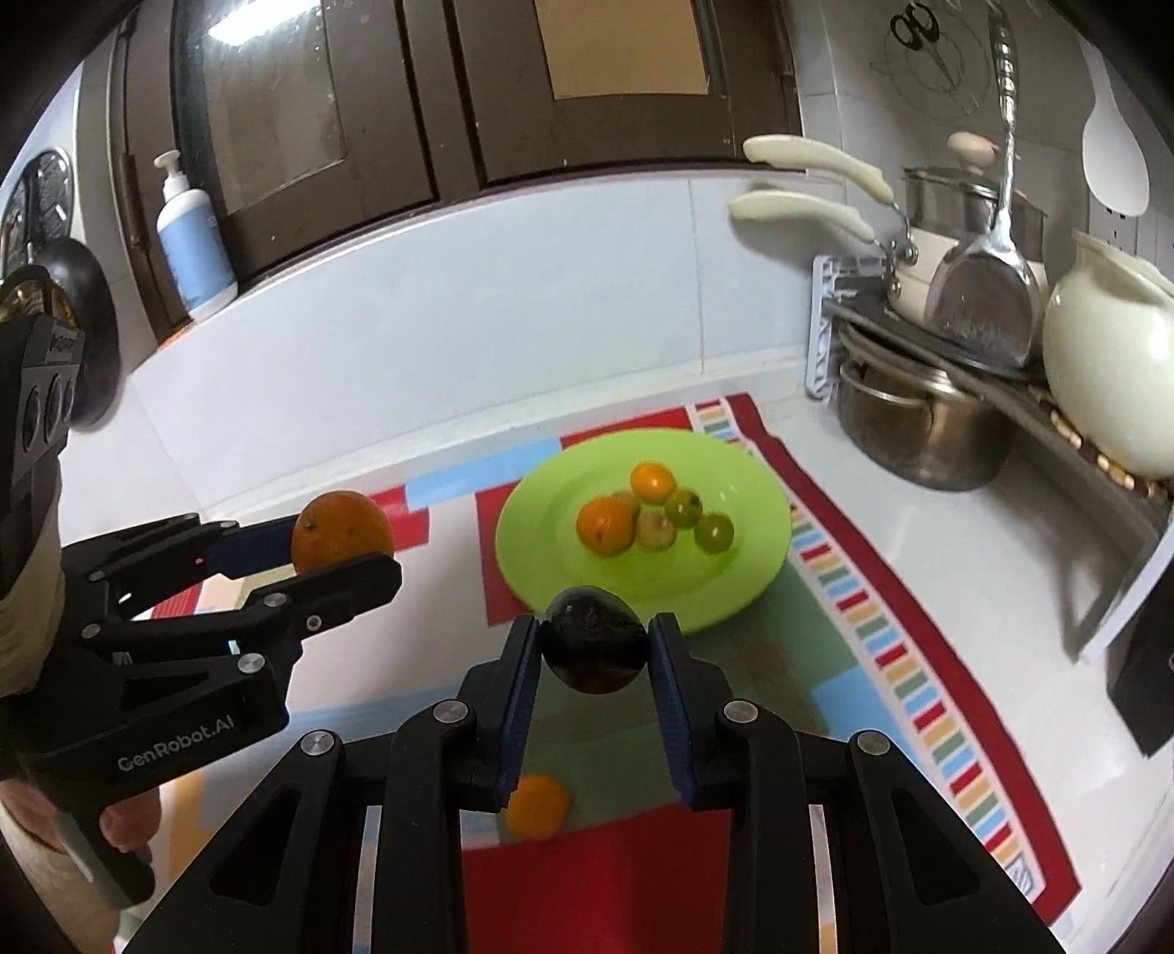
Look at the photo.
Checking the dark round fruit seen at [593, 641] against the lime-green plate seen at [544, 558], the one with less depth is the dark round fruit.
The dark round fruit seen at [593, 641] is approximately 30 millimeters in width.
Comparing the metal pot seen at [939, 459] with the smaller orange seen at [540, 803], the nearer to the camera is the smaller orange.
